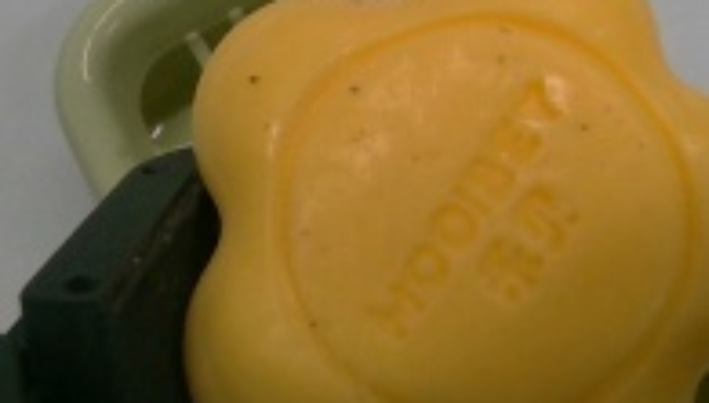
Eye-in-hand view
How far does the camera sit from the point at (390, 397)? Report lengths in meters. 0.068
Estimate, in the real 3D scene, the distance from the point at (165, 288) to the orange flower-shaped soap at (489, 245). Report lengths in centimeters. 3.1
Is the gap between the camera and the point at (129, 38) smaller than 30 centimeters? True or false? True.
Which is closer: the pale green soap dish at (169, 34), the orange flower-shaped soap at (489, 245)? orange flower-shaped soap
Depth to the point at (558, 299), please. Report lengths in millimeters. 67
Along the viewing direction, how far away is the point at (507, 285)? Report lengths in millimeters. 67
